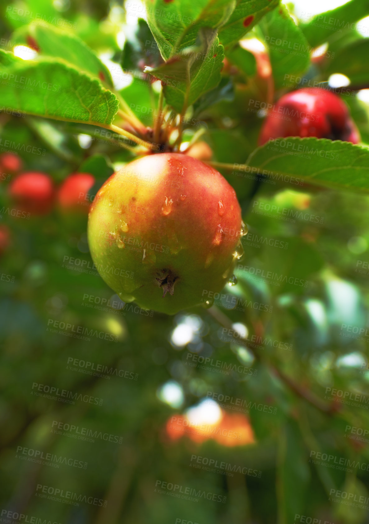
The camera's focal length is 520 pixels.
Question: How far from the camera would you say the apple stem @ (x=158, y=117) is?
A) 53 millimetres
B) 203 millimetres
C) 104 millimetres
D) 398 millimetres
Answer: B

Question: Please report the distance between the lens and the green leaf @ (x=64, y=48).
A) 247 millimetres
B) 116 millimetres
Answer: A

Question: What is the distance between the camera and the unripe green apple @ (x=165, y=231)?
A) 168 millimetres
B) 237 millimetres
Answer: A

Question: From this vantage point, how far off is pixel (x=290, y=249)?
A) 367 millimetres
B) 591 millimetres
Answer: A

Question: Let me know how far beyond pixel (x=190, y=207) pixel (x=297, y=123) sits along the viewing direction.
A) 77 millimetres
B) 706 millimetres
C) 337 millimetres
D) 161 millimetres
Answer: A

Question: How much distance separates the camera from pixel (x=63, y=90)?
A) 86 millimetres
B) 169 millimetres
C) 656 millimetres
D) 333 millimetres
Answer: B

